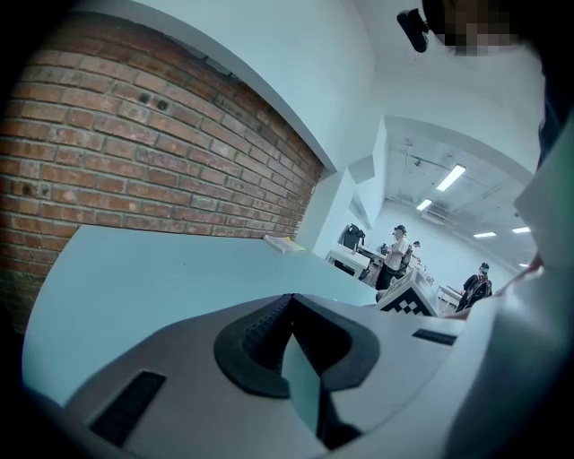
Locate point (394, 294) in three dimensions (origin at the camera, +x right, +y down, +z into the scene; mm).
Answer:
(134, 85, 137)

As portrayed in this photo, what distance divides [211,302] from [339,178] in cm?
109.2

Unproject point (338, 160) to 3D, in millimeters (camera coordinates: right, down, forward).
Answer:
(381, -513, 945)

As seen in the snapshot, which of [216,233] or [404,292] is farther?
[216,233]

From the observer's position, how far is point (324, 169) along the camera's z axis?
1074 millimetres

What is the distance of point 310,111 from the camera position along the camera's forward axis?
21.91 inches

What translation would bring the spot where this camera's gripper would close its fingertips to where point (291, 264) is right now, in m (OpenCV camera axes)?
(0.007, 0.132, 0.564)

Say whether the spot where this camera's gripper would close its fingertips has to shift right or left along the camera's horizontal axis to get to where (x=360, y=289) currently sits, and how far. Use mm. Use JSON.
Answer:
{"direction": "right", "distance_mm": 391}

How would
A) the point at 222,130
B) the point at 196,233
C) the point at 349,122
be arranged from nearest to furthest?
the point at 222,130
the point at 196,233
the point at 349,122

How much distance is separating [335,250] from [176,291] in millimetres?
1426

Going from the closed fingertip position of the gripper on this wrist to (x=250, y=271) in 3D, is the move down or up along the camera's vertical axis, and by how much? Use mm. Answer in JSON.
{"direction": "down", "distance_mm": 105}

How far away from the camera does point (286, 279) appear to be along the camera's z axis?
20.09 inches

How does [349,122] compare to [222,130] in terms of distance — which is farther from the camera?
[349,122]

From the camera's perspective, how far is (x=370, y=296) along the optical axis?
611 mm

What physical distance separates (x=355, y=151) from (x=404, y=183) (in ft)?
12.99

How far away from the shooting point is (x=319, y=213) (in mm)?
1068

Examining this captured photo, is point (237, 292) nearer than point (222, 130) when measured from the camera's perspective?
Yes

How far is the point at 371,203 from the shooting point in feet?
8.93

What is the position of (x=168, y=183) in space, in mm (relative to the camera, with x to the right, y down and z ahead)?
(-436, -160, 381)

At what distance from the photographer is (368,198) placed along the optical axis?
2.23 metres

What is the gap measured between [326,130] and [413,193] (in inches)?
194.14

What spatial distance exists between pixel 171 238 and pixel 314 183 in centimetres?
100.6

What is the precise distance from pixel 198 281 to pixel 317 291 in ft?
1.37

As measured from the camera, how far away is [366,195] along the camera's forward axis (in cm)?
204.7

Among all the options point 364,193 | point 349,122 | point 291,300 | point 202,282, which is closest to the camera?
point 291,300

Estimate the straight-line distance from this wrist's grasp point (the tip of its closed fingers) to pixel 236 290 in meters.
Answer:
0.31

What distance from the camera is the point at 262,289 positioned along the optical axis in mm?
399
